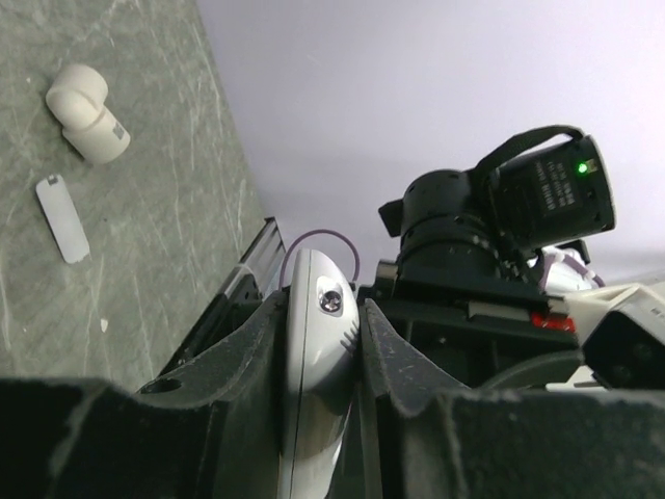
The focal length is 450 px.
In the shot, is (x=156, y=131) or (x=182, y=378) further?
(x=156, y=131)

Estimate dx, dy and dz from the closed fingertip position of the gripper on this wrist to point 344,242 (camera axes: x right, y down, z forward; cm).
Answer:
(2.4, -3.1, 65.9)

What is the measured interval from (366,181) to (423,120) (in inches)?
5.31

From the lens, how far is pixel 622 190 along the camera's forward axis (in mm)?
756

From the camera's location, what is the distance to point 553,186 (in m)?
0.242

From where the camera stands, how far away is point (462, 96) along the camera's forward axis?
27.08 inches

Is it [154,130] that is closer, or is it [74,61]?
[74,61]

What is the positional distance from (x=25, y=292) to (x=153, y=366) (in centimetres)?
13.9

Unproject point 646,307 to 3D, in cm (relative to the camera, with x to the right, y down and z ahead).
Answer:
(14.8, 2.7, 20.4)

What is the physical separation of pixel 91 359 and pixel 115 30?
1.014 ft

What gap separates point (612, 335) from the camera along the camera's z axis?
0.676 feet

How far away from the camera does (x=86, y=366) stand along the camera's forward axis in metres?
0.322

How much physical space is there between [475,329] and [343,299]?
0.096 metres

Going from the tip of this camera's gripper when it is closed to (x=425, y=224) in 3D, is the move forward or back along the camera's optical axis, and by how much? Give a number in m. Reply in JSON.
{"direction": "forward", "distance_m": 0.107}

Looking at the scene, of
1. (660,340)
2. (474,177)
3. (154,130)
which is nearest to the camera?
(660,340)

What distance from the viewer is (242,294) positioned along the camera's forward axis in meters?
0.585

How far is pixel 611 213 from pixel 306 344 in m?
0.208

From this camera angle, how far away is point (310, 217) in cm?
79.2

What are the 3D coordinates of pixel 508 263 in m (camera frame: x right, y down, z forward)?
(0.102, 0.008, 0.256)

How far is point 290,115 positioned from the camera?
71.6cm

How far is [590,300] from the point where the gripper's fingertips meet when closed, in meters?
0.140

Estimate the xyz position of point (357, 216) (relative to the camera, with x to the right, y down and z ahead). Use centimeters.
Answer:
(4.5, -5.7, 78.7)

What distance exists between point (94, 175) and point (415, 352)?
1.149 ft

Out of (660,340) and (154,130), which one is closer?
(660,340)

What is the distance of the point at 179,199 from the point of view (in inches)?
19.43

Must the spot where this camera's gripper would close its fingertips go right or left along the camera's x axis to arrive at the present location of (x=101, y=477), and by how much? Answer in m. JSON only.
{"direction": "left", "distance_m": 0.018}

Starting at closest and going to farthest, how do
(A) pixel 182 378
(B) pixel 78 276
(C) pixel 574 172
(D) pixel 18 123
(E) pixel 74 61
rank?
1. (A) pixel 182 378
2. (C) pixel 574 172
3. (D) pixel 18 123
4. (B) pixel 78 276
5. (E) pixel 74 61
